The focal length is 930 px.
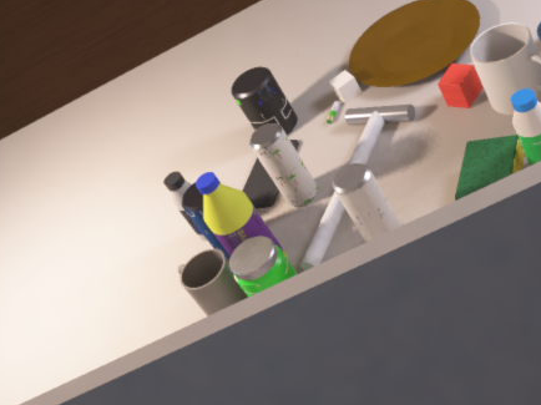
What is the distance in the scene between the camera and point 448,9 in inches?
61.82

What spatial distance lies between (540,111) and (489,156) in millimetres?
101

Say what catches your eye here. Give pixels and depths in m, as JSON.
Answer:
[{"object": "bottle", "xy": [534, 127], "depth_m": 1.172}, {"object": "mug", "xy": [215, 290], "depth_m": 1.266}, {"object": "block", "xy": [345, 86], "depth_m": 1.523}, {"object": "can", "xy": [263, 100], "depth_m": 1.498}]

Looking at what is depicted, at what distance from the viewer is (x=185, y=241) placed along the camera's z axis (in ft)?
4.867

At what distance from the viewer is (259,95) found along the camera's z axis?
4.891 ft

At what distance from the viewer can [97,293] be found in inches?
58.83

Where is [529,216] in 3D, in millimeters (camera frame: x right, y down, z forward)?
(192, 10, 693)

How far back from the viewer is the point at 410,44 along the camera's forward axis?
156.4 centimetres

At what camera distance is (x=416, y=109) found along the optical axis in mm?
1444

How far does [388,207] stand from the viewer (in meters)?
1.220

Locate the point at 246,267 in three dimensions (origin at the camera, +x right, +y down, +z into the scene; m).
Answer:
(-0.032, 0.085, 1.218)

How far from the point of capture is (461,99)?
1380 millimetres
